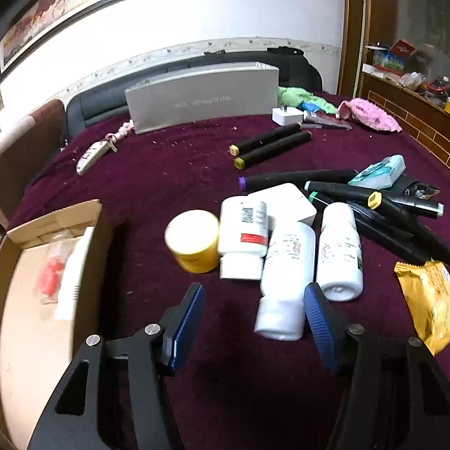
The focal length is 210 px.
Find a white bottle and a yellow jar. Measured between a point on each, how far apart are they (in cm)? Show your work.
White bottle: at (285, 277), depth ≈ 12.7 cm
Yellow jar: at (192, 241), depth ≈ 14.4 cm
Difference across the image ≈ 6.5 cm
Depth difference = 14.4 − 12.7 = 1.7 cm
Straight-line distance = √(difference across the image² + depth difference²) = √(6.5² + 1.7²) = 6.7 cm
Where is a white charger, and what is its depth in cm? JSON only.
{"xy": [286, 116], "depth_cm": 32.4}
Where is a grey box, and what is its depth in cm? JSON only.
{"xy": [203, 97], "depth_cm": 32.1}
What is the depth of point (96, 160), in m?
0.290
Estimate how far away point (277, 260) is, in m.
0.136
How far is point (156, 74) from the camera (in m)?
0.961
